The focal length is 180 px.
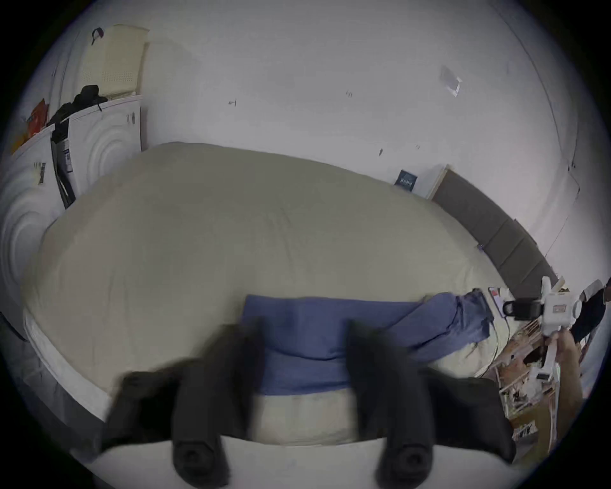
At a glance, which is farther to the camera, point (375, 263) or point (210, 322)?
point (375, 263)

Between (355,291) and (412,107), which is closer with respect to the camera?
(355,291)

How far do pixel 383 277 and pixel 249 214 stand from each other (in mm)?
372

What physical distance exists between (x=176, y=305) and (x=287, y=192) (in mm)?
477

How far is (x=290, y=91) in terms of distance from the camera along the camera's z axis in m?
0.754

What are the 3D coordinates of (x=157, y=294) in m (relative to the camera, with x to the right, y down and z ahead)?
(-0.252, 0.083, 0.231)

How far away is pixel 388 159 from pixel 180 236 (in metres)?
1.255

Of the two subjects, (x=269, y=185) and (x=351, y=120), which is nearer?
(x=269, y=185)

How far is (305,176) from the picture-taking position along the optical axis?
768mm

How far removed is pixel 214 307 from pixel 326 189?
1.987ft

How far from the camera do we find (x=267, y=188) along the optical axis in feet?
1.918

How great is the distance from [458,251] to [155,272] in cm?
104.8

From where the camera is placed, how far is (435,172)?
1126 mm

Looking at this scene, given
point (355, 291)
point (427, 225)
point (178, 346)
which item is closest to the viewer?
point (178, 346)

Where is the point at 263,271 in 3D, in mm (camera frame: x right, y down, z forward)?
(-80, 50, 331)

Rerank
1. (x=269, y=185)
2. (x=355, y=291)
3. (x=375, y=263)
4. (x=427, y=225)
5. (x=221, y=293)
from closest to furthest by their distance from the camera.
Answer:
(x=221, y=293) < (x=355, y=291) < (x=375, y=263) < (x=269, y=185) < (x=427, y=225)

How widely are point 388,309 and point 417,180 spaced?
4.222 feet

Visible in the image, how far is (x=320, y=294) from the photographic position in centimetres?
32.7

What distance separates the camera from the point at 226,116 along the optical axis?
802 millimetres

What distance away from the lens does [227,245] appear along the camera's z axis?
354 mm

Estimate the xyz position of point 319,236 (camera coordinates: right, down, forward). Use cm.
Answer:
(3.3, -2.2, 45.4)

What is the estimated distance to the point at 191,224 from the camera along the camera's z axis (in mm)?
369

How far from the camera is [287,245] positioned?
40.2cm
